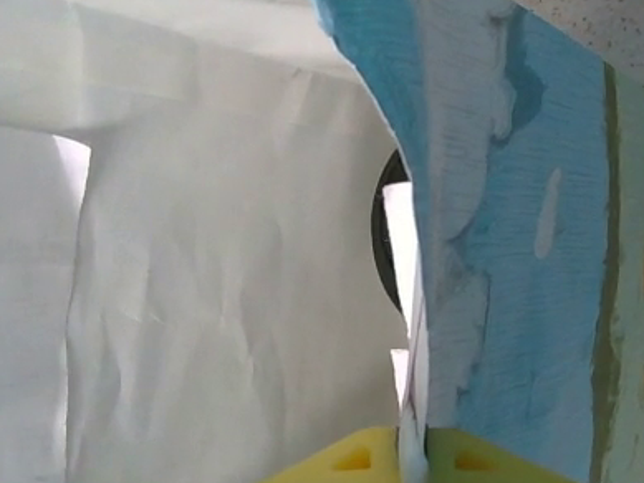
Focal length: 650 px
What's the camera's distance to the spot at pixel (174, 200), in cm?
~22.2 centimetres
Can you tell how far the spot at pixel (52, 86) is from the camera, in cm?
~19.0 centimetres
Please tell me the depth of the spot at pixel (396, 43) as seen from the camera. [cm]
~8.0 centimetres
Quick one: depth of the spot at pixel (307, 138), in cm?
~24.0 centimetres
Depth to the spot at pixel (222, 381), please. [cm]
~23.1 centimetres
